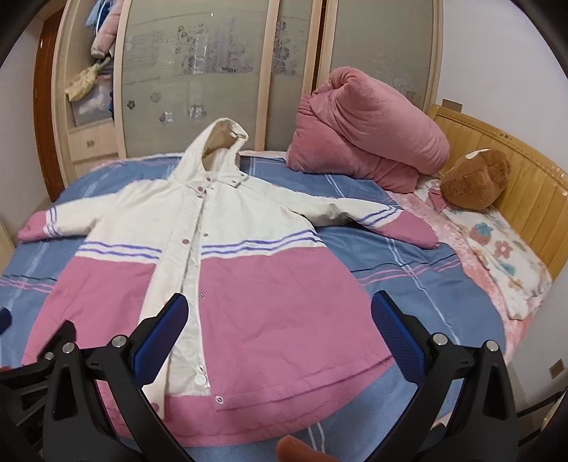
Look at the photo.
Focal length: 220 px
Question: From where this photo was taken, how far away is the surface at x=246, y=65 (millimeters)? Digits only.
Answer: 814

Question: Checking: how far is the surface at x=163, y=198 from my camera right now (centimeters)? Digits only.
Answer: 50.7

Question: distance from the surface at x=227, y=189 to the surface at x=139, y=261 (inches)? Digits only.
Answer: 12.4

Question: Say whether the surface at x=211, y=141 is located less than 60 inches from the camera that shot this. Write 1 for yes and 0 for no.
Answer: 1

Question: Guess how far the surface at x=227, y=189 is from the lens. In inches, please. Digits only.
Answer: 22.8

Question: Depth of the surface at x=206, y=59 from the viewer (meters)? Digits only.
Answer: 0.749

